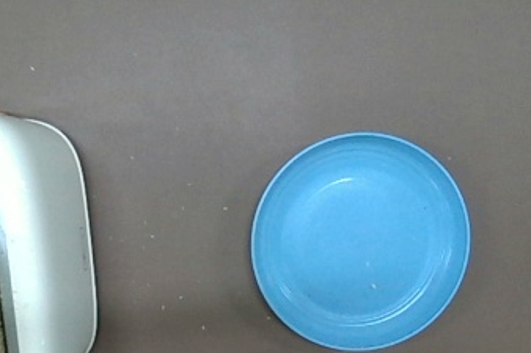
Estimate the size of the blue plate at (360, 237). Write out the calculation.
Physical size ≈ 19.8 cm
Opposite edges: (252, 242), (468, 242)
Size in pixels = 468 − 252 = 216 px
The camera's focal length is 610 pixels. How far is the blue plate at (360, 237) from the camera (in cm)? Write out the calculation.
Distance from the camera = focal length × physical size / size in pixels = 610 × 19.8 / 216 = 55.9 cm
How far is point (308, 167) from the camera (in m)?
0.55
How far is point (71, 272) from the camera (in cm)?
48.4
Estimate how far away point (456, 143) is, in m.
0.56
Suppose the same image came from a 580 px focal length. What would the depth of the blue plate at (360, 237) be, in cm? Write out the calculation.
Distance from the camera = focal length × physical size / size in pixels = 580 × 19.8 / 216 = 53.2 cm
